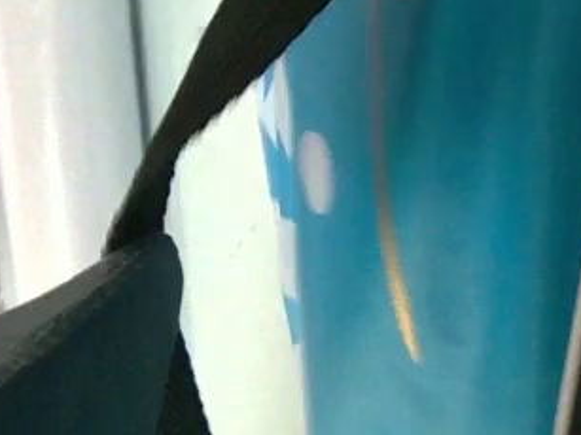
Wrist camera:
Q: What's farther from the viewpoint: pixel (228, 407) or pixel (97, 377)?
A: Pixel (228, 407).
Q: Give an estimate of the distance between pixel (277, 382) and pixel (14, 23). In millimetres, please. A rough figure will do.
A: 183 millimetres.
Q: Along the viewing direction, how far away is pixel (50, 112) in millimetres? A rough figure will do.
A: 360 millimetres.
Q: what is distance of pixel (14, 23) to the camera
In millimetres, please. A rough figure will do.
A: 346 millimetres.
